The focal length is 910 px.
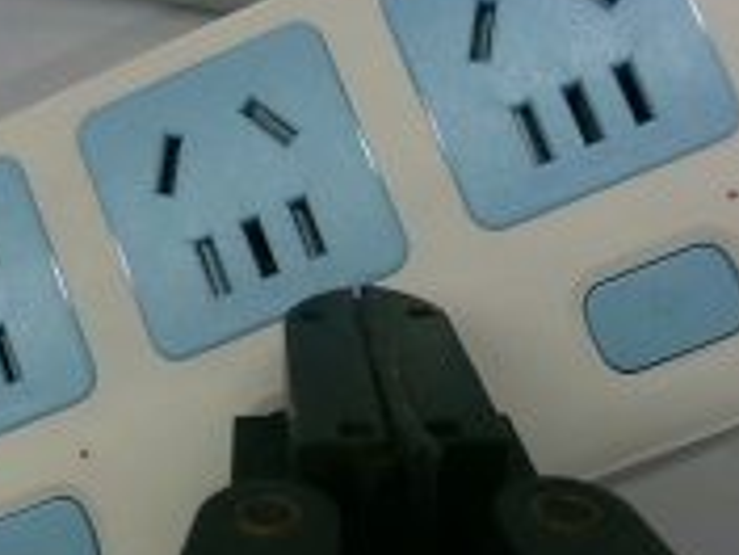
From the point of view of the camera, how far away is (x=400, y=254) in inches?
4.41

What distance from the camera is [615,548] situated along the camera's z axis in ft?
0.221

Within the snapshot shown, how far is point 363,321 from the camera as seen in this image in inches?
3.94

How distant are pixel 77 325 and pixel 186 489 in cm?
2.5

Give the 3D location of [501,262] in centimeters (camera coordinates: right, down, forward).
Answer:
(1.5, -0.2, 11.1)

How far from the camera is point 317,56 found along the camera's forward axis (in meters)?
0.115

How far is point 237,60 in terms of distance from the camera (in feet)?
0.378

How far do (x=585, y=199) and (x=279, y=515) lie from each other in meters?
0.059

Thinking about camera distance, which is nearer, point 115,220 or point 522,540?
point 522,540

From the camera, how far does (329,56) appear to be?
0.377ft

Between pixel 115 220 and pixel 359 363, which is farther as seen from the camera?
pixel 115 220

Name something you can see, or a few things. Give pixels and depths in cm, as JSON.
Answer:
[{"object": "power strip", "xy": [275, 220], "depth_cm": 11.3}]

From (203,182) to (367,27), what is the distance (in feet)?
0.093

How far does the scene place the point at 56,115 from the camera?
0.116m

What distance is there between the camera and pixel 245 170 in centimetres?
11.4

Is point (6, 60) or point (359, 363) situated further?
point (6, 60)

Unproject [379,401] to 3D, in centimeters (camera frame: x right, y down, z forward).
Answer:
(0.1, 1.1, 8.1)

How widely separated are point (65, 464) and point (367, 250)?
46mm
